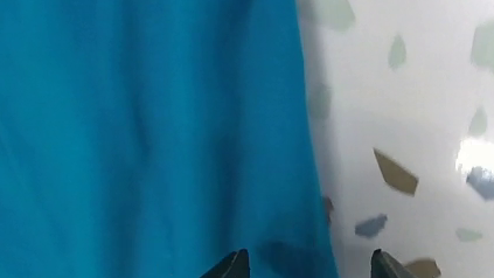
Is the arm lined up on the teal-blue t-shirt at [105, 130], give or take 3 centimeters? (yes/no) no
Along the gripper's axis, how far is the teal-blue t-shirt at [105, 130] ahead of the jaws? approx. 3.5 centimeters
